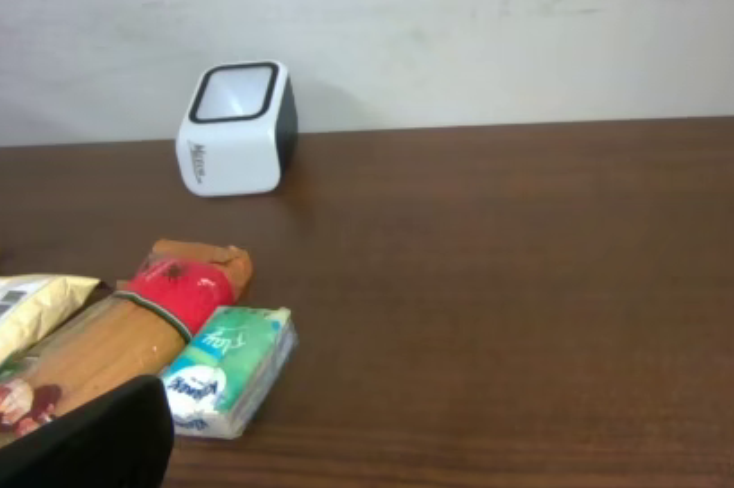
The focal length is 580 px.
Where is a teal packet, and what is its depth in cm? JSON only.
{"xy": [225, 370], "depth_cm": 30.4}
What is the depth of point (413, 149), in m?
0.59
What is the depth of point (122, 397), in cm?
8.3
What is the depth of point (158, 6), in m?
0.59
